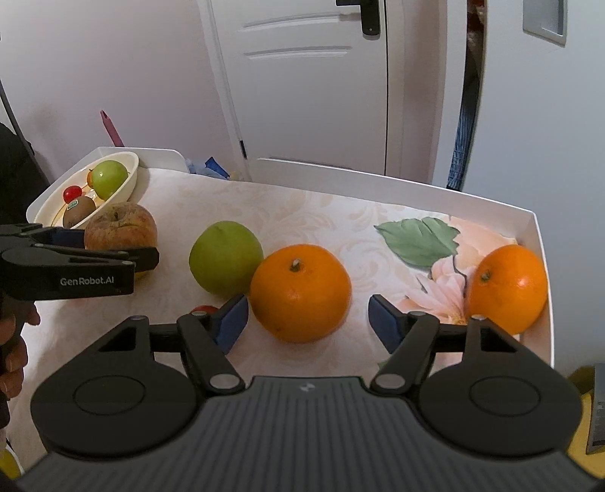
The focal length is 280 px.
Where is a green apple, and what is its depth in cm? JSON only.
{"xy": [225, 257], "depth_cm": 17.3}
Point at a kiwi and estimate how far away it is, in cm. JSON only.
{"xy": [80, 207], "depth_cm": 25.8}
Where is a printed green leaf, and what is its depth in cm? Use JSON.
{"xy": [425, 241], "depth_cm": 21.2}
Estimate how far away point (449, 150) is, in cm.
25.2
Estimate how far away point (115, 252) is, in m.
0.15
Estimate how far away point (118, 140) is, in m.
0.55
